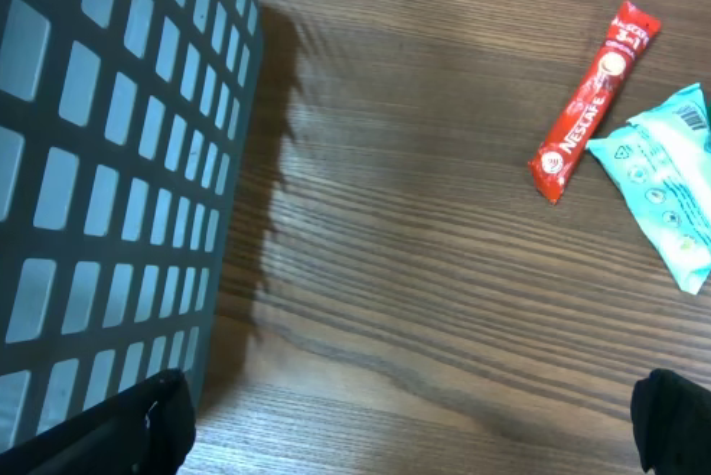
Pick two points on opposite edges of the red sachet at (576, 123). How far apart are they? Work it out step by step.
Physical size: about 15.0 cm
Endpoints: (538, 189), (643, 13)
Size in pixels = sqrt((643 - 538)^2 + (189 - 13)^2) = 205 px
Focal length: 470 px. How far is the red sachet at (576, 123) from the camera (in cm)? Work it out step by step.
Depth = focal length * physical size / size in pixels = 470 * 15.0 / 205 = 34.4 cm
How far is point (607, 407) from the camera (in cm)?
31.5
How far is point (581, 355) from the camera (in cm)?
32.0
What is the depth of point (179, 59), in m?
0.22
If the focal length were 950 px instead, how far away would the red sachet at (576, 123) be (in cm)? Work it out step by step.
Depth = focal length * physical size / size in pixels = 950 * 15.0 / 205 = 69.5 cm
